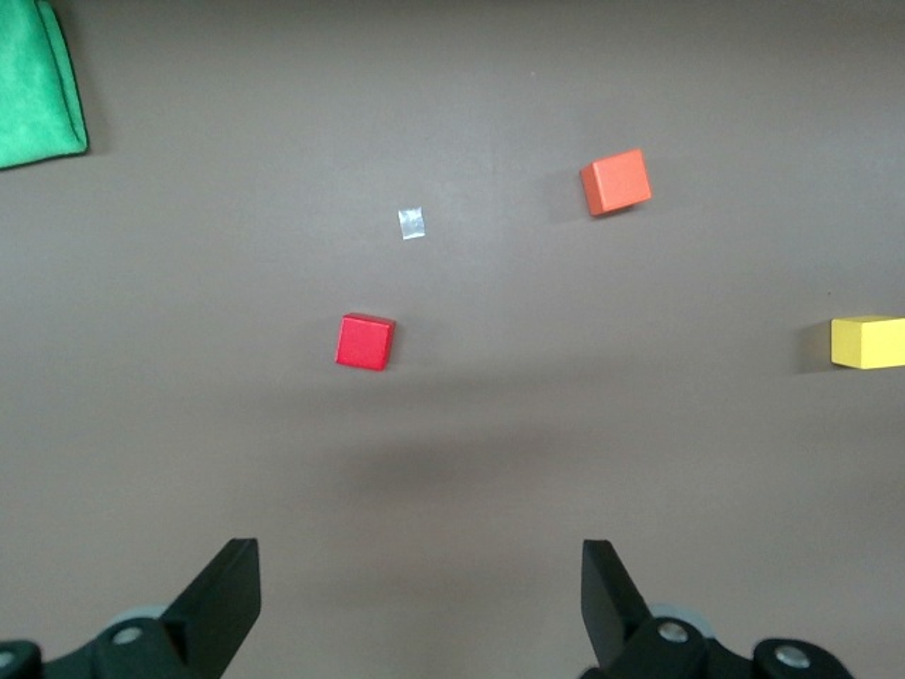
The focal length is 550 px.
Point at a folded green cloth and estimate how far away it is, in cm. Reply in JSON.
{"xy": [36, 84], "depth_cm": 53.2}
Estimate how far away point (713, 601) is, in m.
0.644
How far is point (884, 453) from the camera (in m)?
0.627
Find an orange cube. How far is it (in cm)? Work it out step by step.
Pixel: (617, 181)
Edge pixels: (584, 192), (646, 174)
Apparent span = sqrt((646 - 584)^2 + (192 - 174)^2) = 65 px
True span: about 6.4 cm
Depth = focal length * true span / apparent span = 550 * 6.4 / 65 = 54.2 cm
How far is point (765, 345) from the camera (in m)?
0.607
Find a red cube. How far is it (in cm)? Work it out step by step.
Pixel: (365, 343)
Edge pixels: (337, 338), (392, 346)
Apparent span = sqrt((392 - 337)^2 + (346 - 338)^2) = 56 px
True span: about 5.4 cm
Depth = focal length * true span / apparent span = 550 * 5.4 / 56 = 53.0 cm
